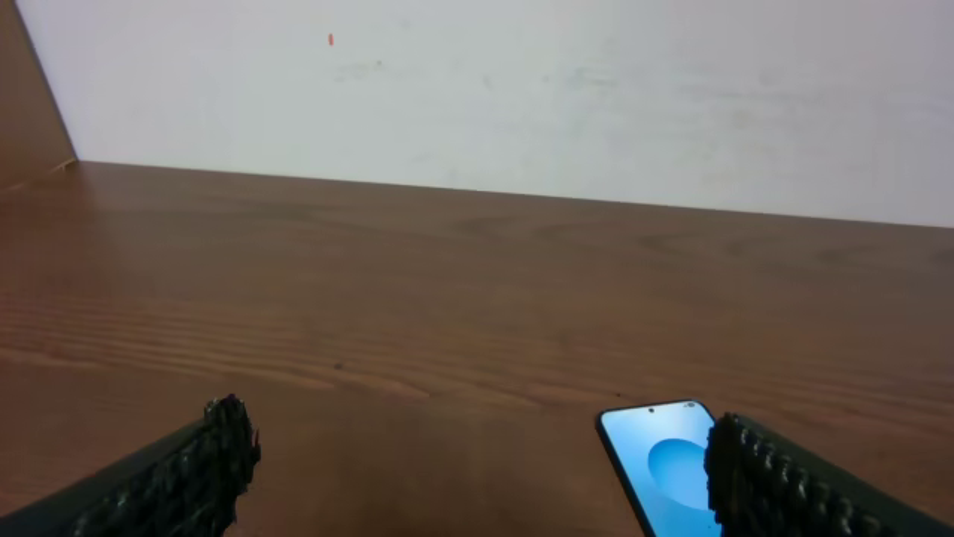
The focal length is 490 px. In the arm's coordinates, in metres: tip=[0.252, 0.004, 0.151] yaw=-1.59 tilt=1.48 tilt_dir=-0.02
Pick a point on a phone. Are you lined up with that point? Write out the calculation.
Phone: pixel (653, 434)
Going straight down, the gripper lands: below the picture
Offset right in the picture ~ 0.116 m
Offset up in the picture ~ 0.139 m
Picture right, in the arm's axes = (cos(yaw), sin(yaw)) = (cos(-1.59), sin(-1.59)) = (-0.019, -1.000)
Picture up, in the arm's axes = (-sin(yaw), cos(yaw)) = (1.000, -0.019)
Move = offset right * picture right + offset up * picture up = 0.116 * (-0.019, -1.000) + 0.139 * (1.000, -0.019) = (0.137, -0.119) m
Goal = tip + move = (0.252, 0.004) + (0.137, -0.119) = (0.389, -0.115) m
Length of the move = sqrt(0.137**2 + (-0.119)**2) = 0.181 m
Lined up (within 0.02 m)? 0.181 >= 0.02, so no
